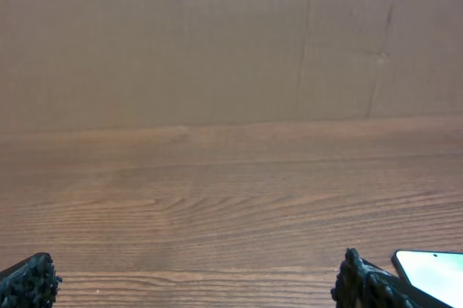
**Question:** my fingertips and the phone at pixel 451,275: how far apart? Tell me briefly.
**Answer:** The phone at pixel 451,275 is located 29.1 cm from the end effector's fingertips.

